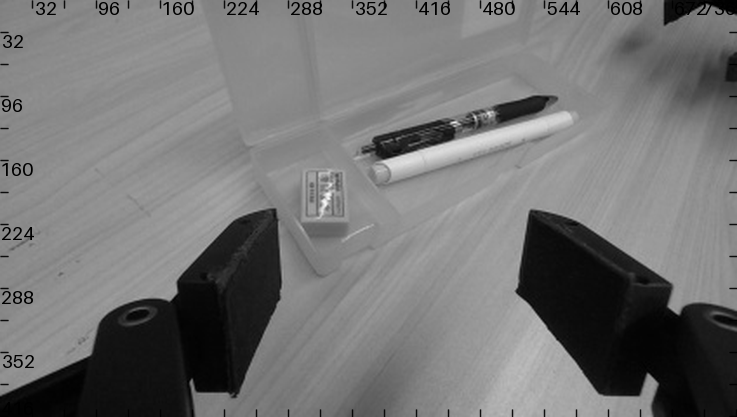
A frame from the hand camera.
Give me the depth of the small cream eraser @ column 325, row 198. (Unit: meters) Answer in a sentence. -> Measured from the camera, the small cream eraser @ column 325, row 198 is 0.184 metres away.
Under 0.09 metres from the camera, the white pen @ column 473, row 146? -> no
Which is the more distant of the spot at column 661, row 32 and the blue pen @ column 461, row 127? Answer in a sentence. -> Of the two, the spot at column 661, row 32 and the blue pen @ column 461, row 127, the farther is the spot at column 661, row 32.
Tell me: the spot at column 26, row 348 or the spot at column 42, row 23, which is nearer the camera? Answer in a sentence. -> Between the spot at column 42, row 23 and the spot at column 26, row 348, the nearer to the camera turns out to be the spot at column 26, row 348.
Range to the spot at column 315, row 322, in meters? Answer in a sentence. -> Along the camera's viewing axis, the spot at column 315, row 322 is 0.161 metres out.
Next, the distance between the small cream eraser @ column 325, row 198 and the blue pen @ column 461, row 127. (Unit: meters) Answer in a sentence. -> Between the small cream eraser @ column 325, row 198 and the blue pen @ column 461, row 127, the distance is 0.101 metres.
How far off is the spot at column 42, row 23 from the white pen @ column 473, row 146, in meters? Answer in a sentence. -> As the crow flies, the white pen @ column 473, row 146 to the spot at column 42, row 23 is 0.307 metres.
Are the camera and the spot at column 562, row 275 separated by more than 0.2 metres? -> no
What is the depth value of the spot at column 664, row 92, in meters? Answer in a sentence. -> The range from the camera to the spot at column 664, row 92 is 0.293 metres.
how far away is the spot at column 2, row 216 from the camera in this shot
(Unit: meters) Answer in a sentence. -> The camera is separated from the spot at column 2, row 216 by 0.175 metres.
